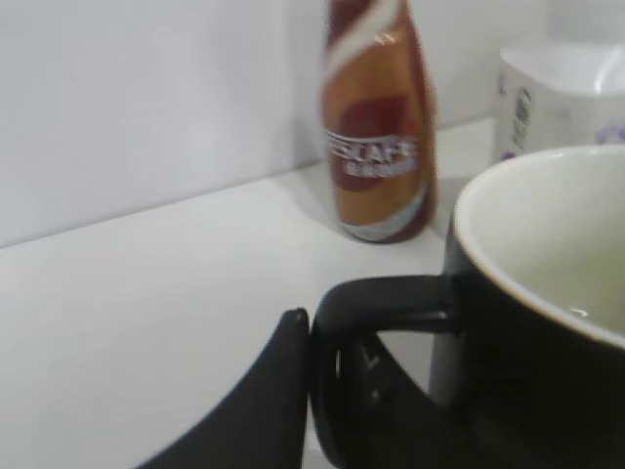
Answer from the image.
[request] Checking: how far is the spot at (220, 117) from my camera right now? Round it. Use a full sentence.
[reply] The spot at (220, 117) lies at roughly 0.29 m from the camera.
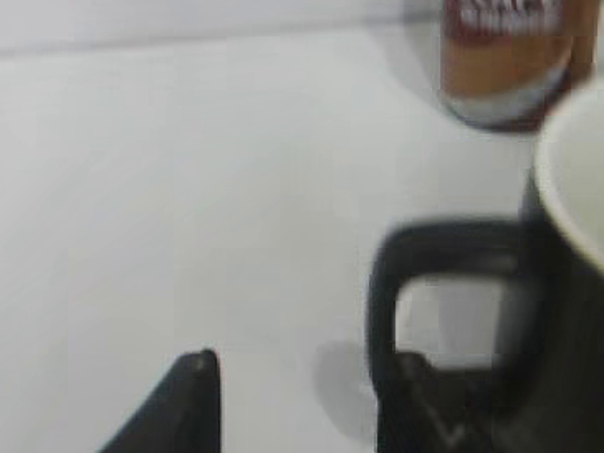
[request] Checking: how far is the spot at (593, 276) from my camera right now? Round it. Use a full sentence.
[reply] The spot at (593, 276) lies at roughly 0.14 m from the camera.
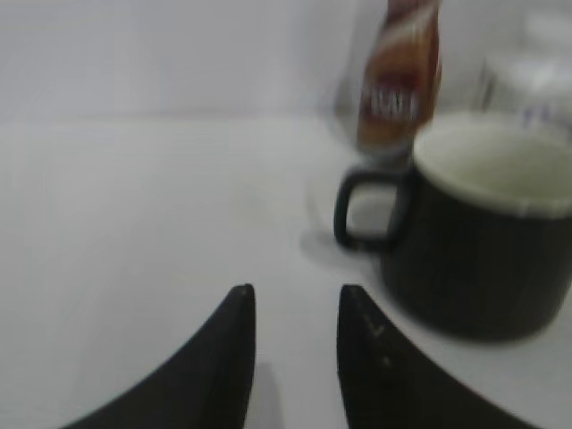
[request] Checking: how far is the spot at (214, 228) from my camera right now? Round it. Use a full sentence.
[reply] The spot at (214, 228) lies at roughly 0.28 m from the camera.
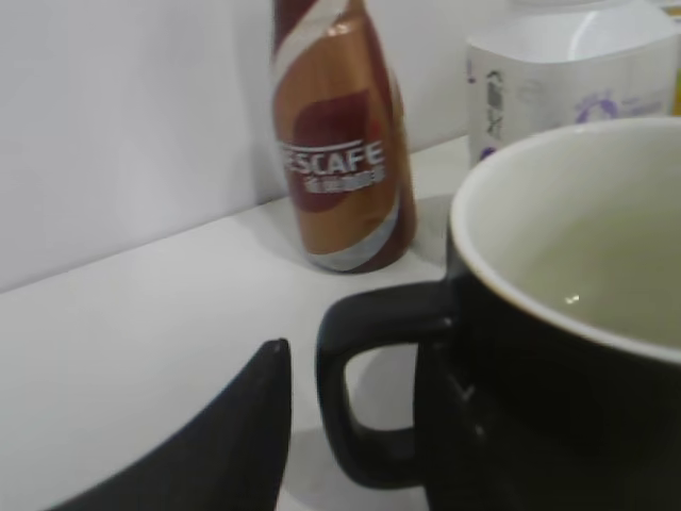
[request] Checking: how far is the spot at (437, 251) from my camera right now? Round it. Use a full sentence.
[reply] The spot at (437, 251) lies at roughly 0.24 m from the camera.
